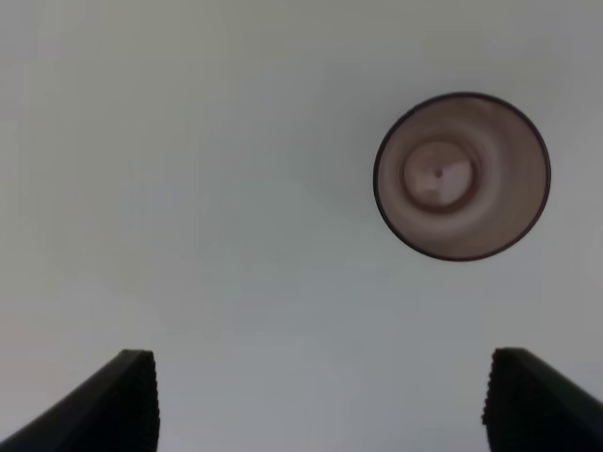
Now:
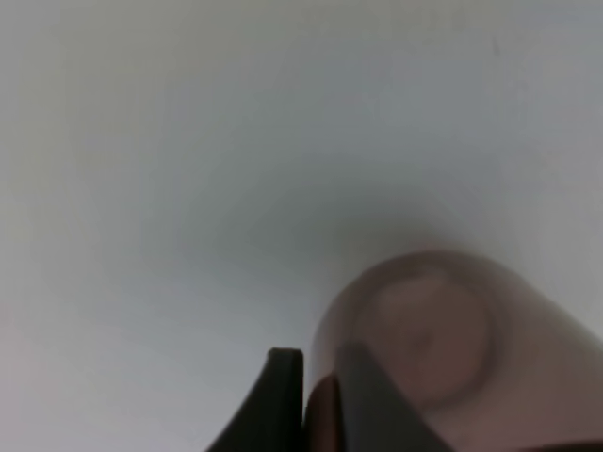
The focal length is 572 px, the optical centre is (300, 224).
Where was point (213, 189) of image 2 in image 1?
[341, 101]
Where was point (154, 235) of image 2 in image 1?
[313, 124]
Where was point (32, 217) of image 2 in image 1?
[260, 118]
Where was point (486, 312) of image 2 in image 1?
[473, 161]
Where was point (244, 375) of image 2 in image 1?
[353, 192]
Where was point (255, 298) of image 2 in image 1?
[359, 153]
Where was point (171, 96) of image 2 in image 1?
[323, 60]
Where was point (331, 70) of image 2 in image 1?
[394, 45]
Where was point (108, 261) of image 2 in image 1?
[292, 137]
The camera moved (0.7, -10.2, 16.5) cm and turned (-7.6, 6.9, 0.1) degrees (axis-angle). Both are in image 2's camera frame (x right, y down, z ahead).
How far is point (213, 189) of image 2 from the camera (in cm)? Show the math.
In image 1: (341, 101)
Lens distortion: small
Corrected for the turn = (341, 101) rotated by (7.6, -6.9, -0.1) degrees = (272, 19)
Shift in y = 19 - 189 = -170 px
Pixels from centre = 19 - 224 = -205 px
Depth = (focal length · move down - pixels from centre · move ahead) / shift = (572 · (-10.2) - (-205) · 16.5) / (-170) = (-5834.4 - (-3382.5)) / (-170) = -2451.9 / (-170) = 14.4 cm
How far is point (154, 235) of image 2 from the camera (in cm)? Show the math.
In image 1: (313, 124)
Lens distortion: small
Corrected for the turn = (313, 124) rotated by (7.6, -6.9, -0.1) degrees = (243, 43)
Shift in y = 43 - 235 = -192 px
Pixels from centre = 43 - 224 = -181 px
Depth = (focal length · move down - pixels from centre · move ahead) / shift = (572 · (-10.2) - (-181) · 16.5) / (-192) = (-5834.4 - (-2986.5)) / (-192) = -2847.9 / (-192) = 14.8 cm
